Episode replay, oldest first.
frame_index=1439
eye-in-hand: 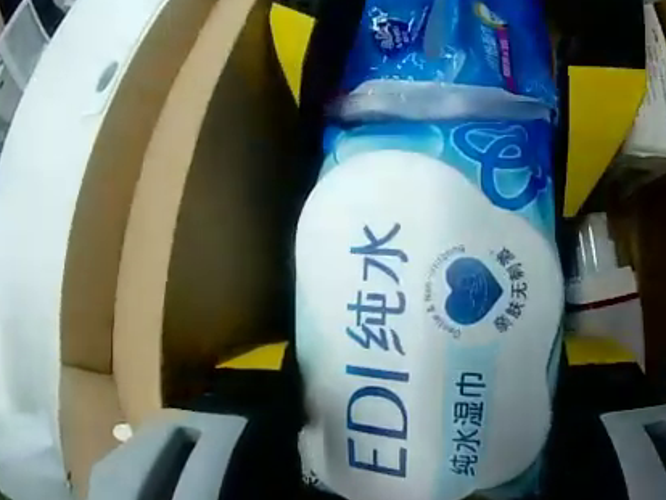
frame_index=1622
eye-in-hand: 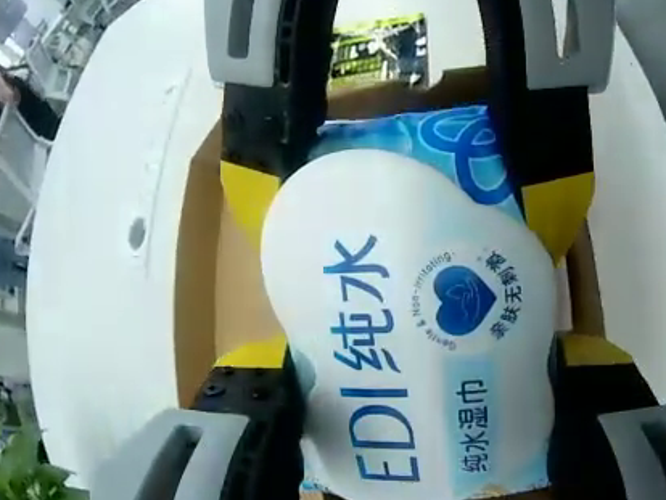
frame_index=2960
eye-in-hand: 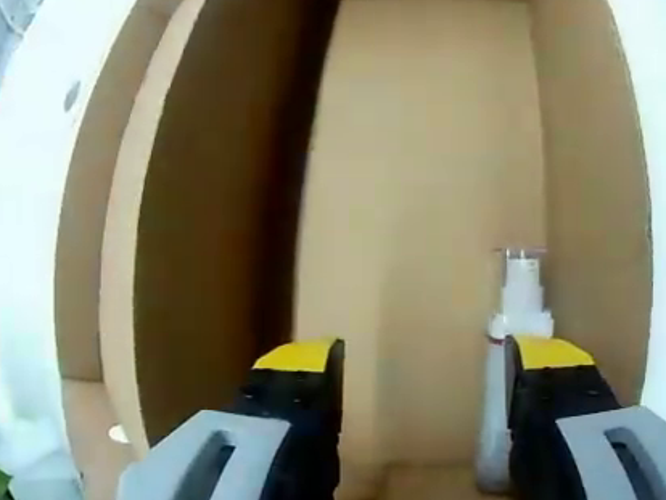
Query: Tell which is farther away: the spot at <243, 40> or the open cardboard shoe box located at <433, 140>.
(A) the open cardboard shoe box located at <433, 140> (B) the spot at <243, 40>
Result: A
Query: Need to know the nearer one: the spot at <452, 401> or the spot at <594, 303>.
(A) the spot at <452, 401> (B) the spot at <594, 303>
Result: B
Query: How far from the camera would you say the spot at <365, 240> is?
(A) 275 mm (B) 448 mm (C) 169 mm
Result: C
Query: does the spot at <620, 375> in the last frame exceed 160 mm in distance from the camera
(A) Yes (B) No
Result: B
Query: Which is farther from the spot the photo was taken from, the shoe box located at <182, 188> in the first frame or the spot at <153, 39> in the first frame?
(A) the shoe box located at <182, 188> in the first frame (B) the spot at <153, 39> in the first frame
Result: B
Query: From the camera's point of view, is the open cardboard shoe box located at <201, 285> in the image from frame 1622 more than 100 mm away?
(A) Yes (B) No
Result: A
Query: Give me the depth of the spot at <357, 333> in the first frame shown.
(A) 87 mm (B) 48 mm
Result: A
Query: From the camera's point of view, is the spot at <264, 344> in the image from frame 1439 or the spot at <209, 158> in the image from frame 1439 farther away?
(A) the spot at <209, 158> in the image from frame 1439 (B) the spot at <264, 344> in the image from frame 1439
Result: B
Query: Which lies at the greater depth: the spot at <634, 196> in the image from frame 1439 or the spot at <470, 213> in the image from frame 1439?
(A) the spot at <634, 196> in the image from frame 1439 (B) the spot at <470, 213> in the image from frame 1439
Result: A
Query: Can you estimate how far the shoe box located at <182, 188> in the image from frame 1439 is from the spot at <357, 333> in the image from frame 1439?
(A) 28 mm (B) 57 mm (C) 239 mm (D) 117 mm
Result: B
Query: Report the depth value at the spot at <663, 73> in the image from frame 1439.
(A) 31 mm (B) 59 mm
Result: B
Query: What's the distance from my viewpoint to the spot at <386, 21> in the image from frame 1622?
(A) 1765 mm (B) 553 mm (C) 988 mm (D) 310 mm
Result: D
